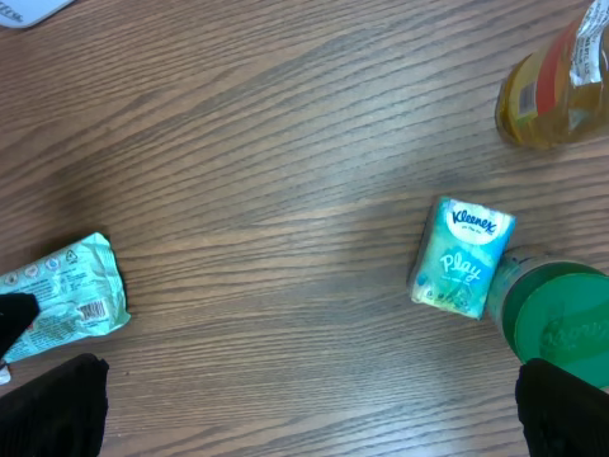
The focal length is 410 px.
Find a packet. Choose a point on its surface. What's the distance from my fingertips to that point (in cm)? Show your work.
Where the fingertips would meet: at (320, 378), depth ≈ 9.5 cm
Packet: at (72, 279), depth ≈ 33.2 cm
Forward = object depth - fingertip depth = 33.2 - 9.5 = 23.7 cm
Right of the fingertips ≈ -20.1 cm
Down from the fingertips ≈ 0.8 cm
Total distance = √(forward² + right² + down²) = √(23.7² + (-20.1)² + 0.8²) = 31.1 cm
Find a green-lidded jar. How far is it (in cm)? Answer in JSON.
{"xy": [569, 316], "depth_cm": 21.4}
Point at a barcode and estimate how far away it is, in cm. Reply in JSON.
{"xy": [91, 310], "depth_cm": 33.4}
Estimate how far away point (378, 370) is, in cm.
31.9
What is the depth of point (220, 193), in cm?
32.4
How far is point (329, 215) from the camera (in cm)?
31.1
